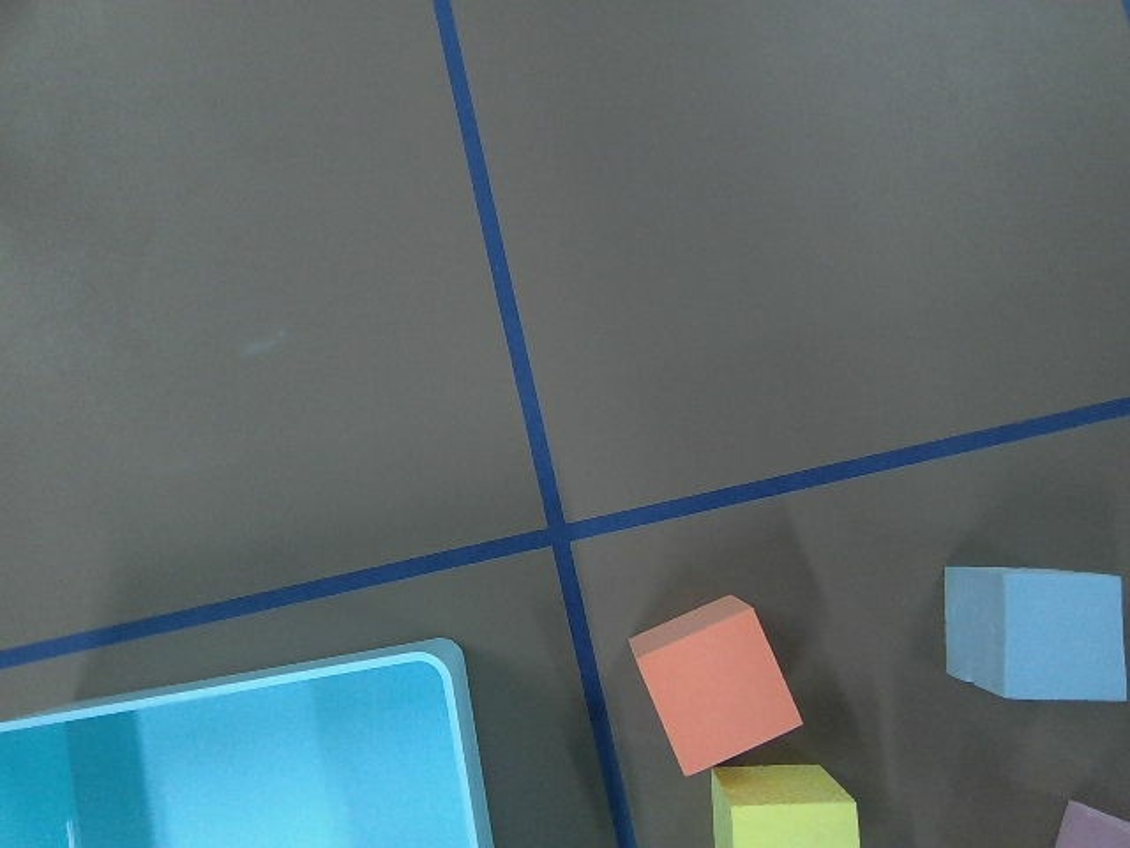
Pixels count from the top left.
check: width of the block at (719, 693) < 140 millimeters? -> Yes
